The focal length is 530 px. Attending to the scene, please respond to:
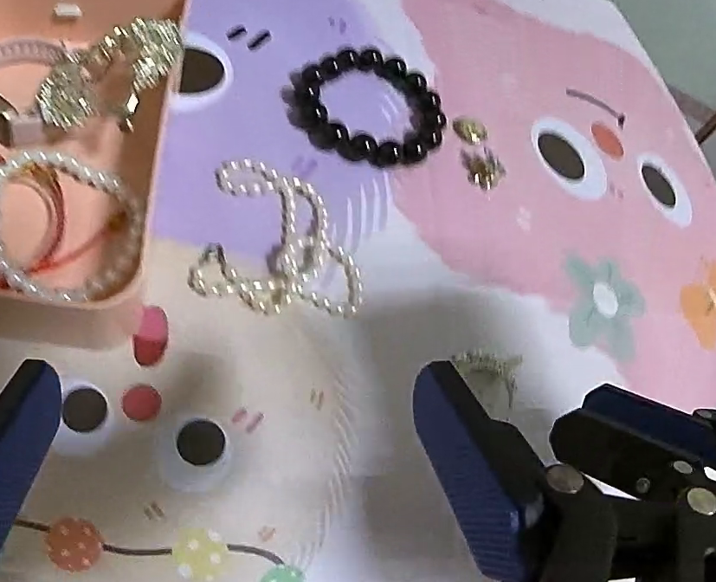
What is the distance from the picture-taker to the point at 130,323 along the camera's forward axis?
0.176 meters

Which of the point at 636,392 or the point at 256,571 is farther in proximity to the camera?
the point at 636,392

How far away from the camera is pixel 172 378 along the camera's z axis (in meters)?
0.191

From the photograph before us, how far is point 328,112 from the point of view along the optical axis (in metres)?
0.277

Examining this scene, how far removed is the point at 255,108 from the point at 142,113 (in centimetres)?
6.3

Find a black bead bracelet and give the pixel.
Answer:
[364,106]

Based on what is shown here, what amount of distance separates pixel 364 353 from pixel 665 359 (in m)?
0.205

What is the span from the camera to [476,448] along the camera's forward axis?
0.092m

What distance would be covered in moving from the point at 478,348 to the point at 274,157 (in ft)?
0.439

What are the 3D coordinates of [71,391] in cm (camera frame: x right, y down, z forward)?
(-10.3, 4.0, 17.4)

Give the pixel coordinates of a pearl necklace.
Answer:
(286, 240)

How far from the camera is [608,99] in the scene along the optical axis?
40.4 cm

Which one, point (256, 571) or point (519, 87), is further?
point (519, 87)

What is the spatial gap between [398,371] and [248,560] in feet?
0.323

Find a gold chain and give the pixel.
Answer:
[103,67]

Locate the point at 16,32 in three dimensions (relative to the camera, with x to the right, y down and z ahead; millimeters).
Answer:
(-179, -139, 218)

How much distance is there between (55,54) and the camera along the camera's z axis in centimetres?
21.7

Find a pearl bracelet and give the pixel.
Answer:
(60, 227)

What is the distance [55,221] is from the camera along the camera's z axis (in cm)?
19.3

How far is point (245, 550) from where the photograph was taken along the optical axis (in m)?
0.174

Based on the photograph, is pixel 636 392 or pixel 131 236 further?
pixel 636 392
